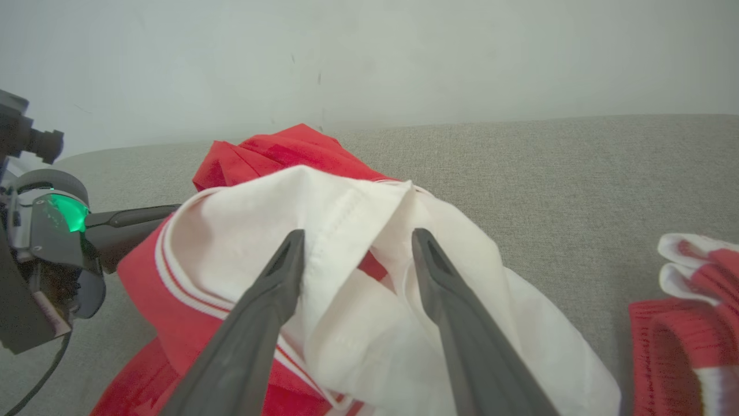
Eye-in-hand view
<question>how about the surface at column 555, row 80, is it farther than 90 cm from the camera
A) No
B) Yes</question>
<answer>A</answer>
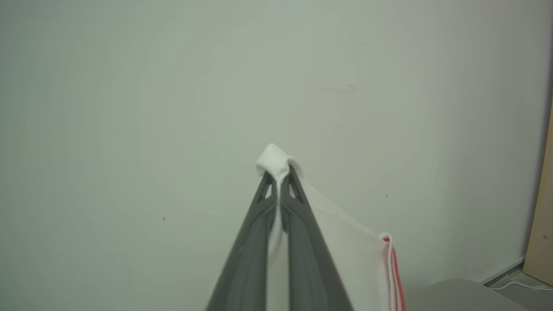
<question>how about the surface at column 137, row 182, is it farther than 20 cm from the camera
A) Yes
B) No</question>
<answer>A</answer>
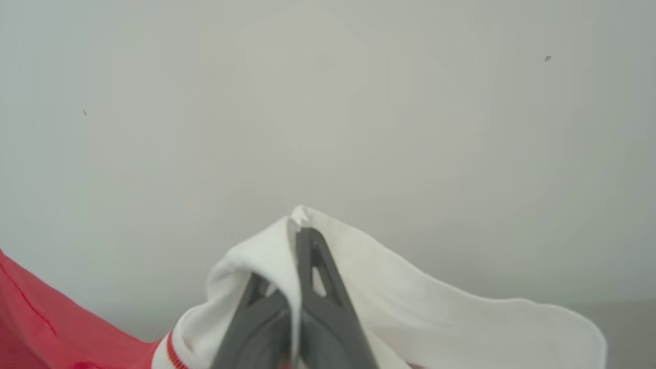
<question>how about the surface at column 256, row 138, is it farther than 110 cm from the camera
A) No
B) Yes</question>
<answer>A</answer>
